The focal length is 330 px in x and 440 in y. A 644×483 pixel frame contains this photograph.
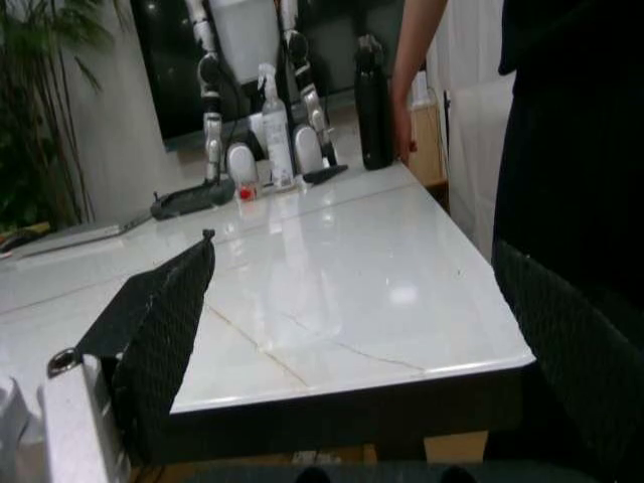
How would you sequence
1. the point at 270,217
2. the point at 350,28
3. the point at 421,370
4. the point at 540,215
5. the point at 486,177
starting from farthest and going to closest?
1. the point at 350,28
2. the point at 486,177
3. the point at 270,217
4. the point at 540,215
5. the point at 421,370

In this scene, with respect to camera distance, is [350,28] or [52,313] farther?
[350,28]

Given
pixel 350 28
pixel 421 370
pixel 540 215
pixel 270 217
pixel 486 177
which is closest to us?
pixel 421 370

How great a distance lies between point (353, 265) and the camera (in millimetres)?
348

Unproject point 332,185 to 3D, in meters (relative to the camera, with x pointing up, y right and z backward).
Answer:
(0.095, 0.037, -0.729)

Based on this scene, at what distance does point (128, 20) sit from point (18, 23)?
66.5cm

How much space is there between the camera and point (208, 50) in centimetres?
108.6

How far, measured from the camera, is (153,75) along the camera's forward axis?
2.442 meters

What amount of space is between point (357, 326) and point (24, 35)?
298.6 cm

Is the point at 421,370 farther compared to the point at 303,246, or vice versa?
the point at 303,246

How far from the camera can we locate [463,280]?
273 mm

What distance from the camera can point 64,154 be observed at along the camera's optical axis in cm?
261.4

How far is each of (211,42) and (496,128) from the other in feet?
3.984

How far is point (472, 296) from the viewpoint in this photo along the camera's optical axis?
0.251 m

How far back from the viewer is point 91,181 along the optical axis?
111.20 inches

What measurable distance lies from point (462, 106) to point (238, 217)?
151.0 centimetres

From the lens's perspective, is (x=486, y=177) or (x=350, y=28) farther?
(x=350, y=28)

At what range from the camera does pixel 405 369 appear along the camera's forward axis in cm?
20.5

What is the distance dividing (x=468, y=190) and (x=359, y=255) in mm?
1632

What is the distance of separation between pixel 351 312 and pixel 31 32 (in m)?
2.947

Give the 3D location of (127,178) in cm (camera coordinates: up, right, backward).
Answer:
(41.3, -162.6, -280.7)

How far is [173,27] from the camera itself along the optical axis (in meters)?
2.346

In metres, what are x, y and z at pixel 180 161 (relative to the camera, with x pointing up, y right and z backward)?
(0.513, -1.144, -2.757)
